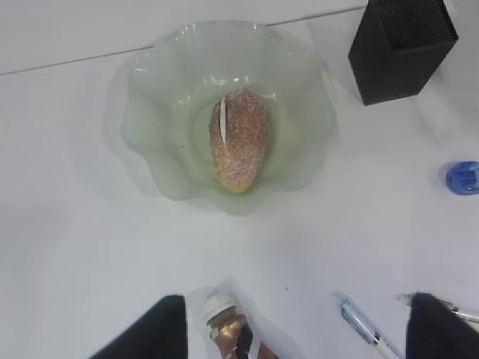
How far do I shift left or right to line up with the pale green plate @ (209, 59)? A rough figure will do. Left 9 centimeters.
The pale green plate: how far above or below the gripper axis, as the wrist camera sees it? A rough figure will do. Up 4 centimeters.
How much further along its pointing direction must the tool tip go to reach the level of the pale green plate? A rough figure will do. 44 centimeters.
